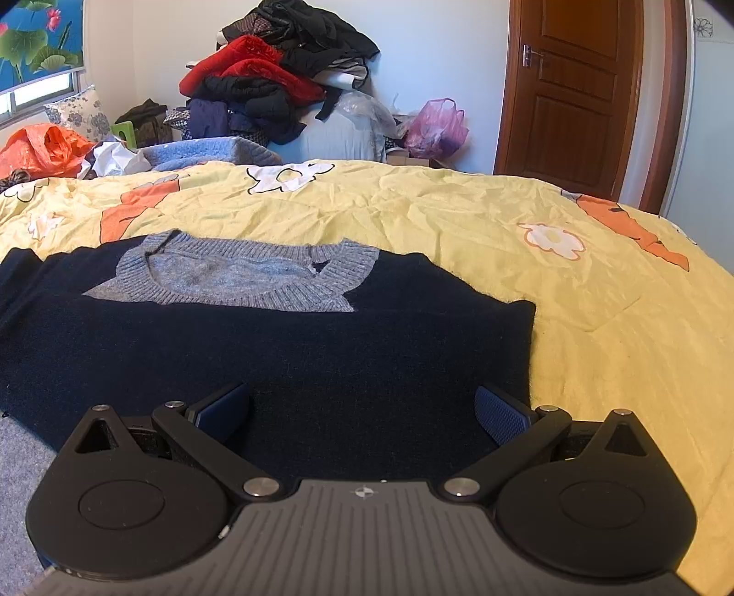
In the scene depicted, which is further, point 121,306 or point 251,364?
point 121,306

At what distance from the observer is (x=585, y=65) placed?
1.279 m

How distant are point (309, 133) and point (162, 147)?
90.0 cm

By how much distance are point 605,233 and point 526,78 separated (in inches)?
71.43

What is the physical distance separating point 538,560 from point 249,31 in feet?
5.881

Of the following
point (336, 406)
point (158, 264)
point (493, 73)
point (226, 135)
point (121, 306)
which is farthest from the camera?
point (493, 73)

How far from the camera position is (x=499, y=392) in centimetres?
11.0

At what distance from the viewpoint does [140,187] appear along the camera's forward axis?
371 millimetres

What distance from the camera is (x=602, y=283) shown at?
0.213 metres

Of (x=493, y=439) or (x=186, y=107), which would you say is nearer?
(x=493, y=439)

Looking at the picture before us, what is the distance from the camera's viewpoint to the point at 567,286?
0.209m

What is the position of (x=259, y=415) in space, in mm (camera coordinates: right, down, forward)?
(-40, 42, 124)

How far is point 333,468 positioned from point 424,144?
170.4 centimetres

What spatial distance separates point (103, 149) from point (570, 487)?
32.57 inches

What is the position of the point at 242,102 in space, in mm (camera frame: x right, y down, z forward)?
(-497, -845, 1159)

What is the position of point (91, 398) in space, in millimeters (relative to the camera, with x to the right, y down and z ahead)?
(-116, 39, 108)

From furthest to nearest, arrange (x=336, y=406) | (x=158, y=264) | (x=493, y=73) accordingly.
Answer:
(x=493, y=73) → (x=158, y=264) → (x=336, y=406)

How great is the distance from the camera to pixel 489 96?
1601 mm

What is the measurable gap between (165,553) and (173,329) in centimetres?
13.5

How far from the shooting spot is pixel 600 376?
0.146m

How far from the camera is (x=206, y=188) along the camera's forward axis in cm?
33.8

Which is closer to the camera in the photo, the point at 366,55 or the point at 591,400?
the point at 591,400

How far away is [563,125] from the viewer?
1551mm
